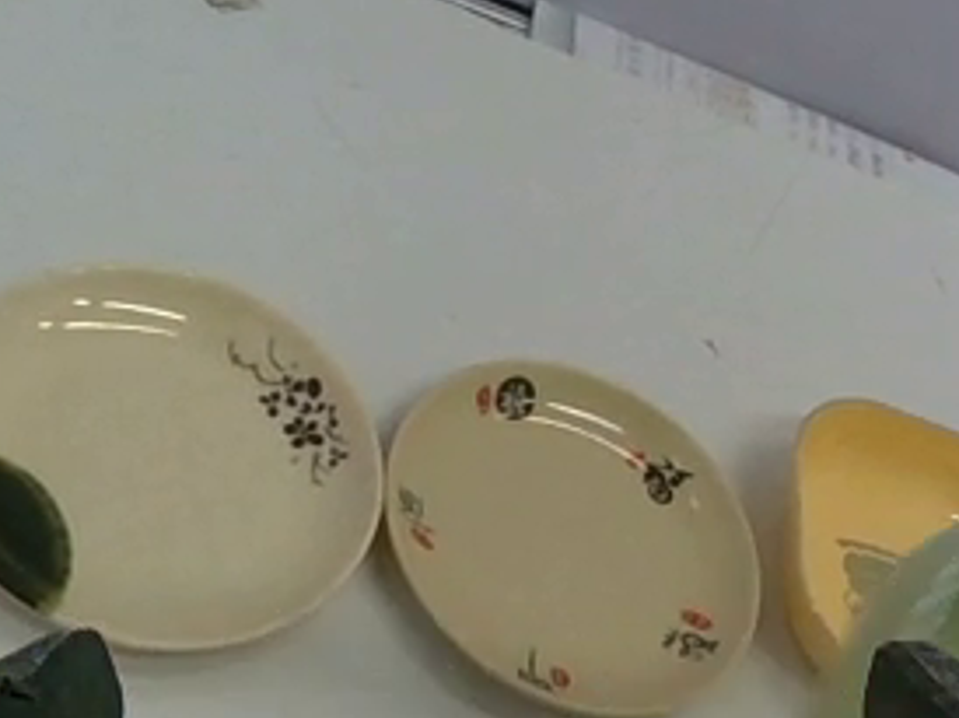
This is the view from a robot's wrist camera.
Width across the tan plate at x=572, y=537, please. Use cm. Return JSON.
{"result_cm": 14.9}
